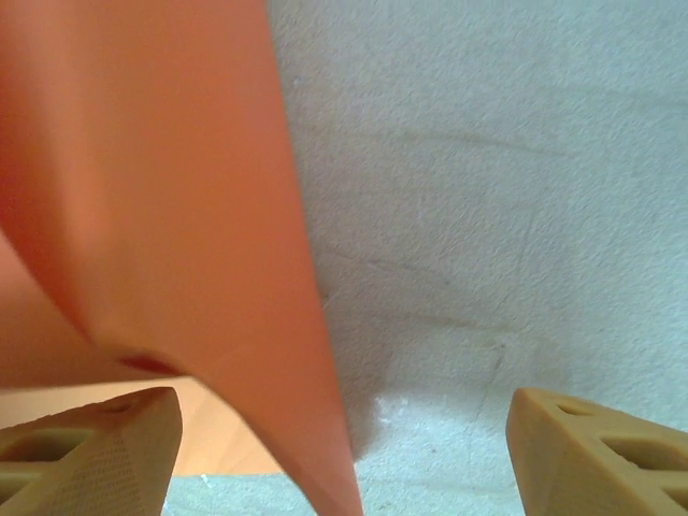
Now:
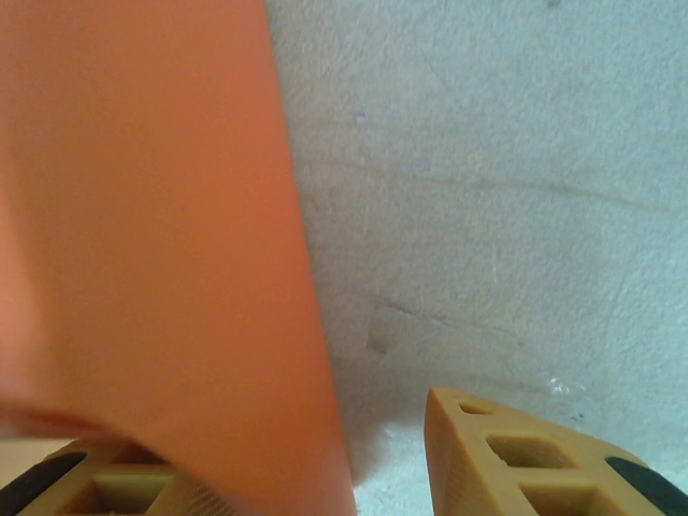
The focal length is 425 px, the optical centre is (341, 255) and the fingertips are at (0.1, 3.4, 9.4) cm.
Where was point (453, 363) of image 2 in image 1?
[388, 303]
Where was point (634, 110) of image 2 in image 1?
[531, 66]
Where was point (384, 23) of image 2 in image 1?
out of view
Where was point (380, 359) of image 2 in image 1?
[323, 303]
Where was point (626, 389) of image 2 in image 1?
[539, 320]
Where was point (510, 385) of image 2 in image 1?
[439, 321]
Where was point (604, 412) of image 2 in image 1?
[522, 341]
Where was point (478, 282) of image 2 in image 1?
[407, 226]
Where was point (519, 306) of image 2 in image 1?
[444, 248]
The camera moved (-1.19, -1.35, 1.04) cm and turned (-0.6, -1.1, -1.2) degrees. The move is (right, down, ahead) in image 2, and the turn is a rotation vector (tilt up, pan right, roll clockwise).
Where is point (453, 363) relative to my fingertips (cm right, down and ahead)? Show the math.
Same point in image 1: (388, 303)
Lens distortion: small
With the camera's turn undone = (388, 303) rotated by (0.6, 1.1, 1.2) degrees = (395, 300)
Parallax in y = 300 - 363 = -63 px
Pixels from centre = 300 - 255 = 45 px
Depth = (focal length × move down - pixels from centre × move ahead) / parallax = (425 × (-1.35) - 45 × 1.04) / (-63) = (-573.75 - 46.8) / (-63) = -620.55 / (-63) = 9.8 cm
Right of the camera = (x - centre x) × depth / focal length = (453 - 341) × 9.8 / 425 = 2.6 cm
Down from the camera = (y - centre y) × depth / focal length = (363 - 255) × 9.8 / 425 = 2.5 cm
From the fingertips = (right, down, depth) - fingertips = (2.6, 2.5, 9.8) - (0.1, 3.4, 9.4) = (2.5, -0.9, 0.4) cm
If I closed now, would that point be between the fingertips? maybe
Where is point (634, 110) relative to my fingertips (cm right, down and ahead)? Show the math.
Same point in image 1: (531, 66)
Lens distortion: small
With the camera's turn undone = (531, 66) rotated by (0.6, 1.1, 1.2) degrees = (546, 63)
Parallax in x = 546 - 634 = -88 px
Pixels from centre = 546 - 341 = 205 px
Depth = (focal length × move right - pixels from centre × move ahead) / parallax = (425 × (-1.19) - 205 × 1.04) / (-88) = (-505.75 - 213.2) / (-88) = -718.95 / (-88) = 8.2 cm
Right of the camera = (x - centre x) × depth / focal length = (634 - 341) × 8.2 / 425 = 5.7 cm
Down from the camera = (y - centre y) × depth / focal length = (110 - 255) × 8.2 / 425 = -2.8 cm
From the fingertips = (right, down, depth) - fingertips = (5.7, -2.8, 8.2) - (0.1, 3.4, 9.4) = (5.6, -6.2, -1.2) cm
If I closed now, would that point be between the fingertips? no
